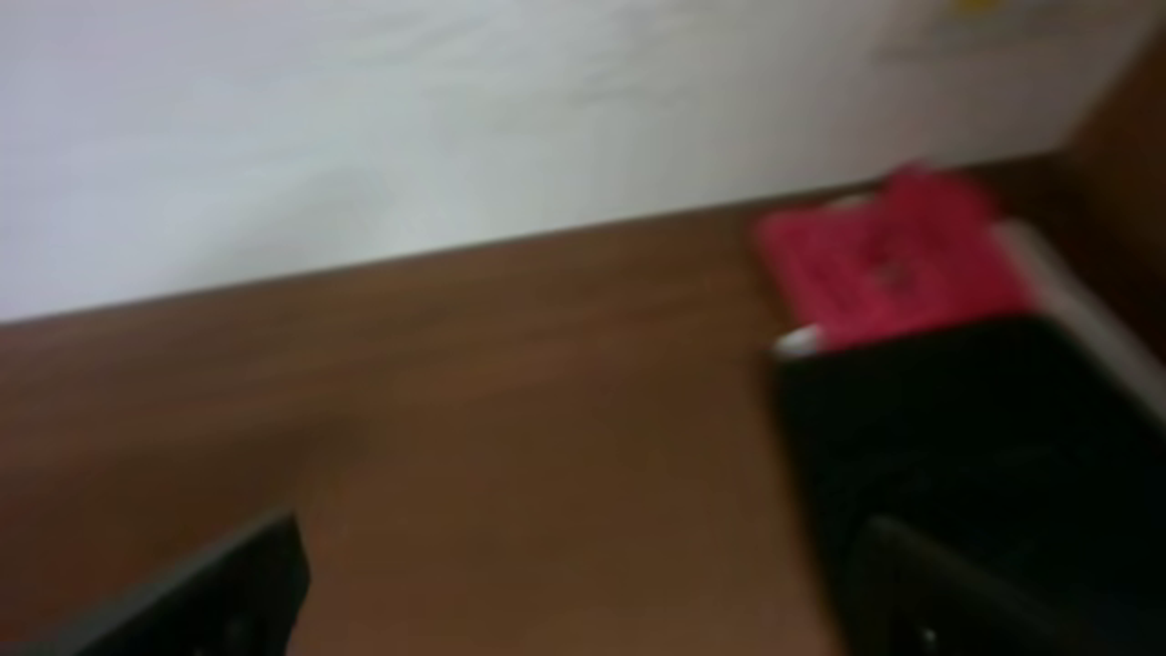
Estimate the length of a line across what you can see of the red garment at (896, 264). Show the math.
True size ≈ 16.7 cm
Opposite edges: (790, 301), (990, 232)
Size in pixels = √((990 − 790)² + (301 − 232)²) = 212 px
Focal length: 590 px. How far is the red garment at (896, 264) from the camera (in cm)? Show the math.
Distance = focal length × true size / size in pixels = 590 × 16.7 / 212 = 46.5 cm
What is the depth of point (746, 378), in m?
0.442
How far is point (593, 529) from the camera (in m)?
0.387
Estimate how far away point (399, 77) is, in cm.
40.2
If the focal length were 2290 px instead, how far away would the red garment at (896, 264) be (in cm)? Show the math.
Distance = focal length × true size / size in pixels = 2290 × 16.7 / 212 = 180.4 cm
